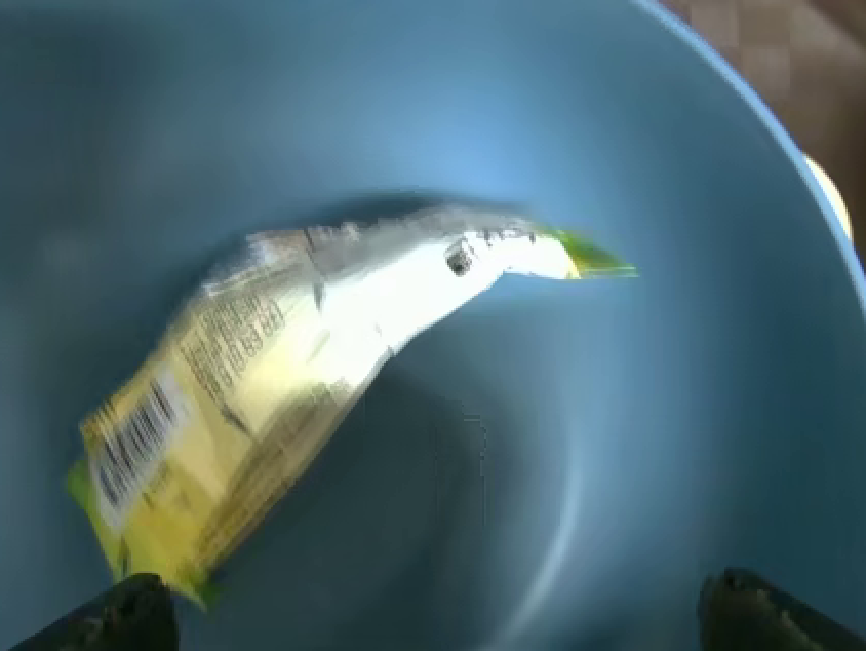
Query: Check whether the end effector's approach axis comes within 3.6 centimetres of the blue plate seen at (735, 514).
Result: No.
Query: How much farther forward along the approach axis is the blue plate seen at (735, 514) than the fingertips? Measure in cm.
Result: 3.0 centimetres.
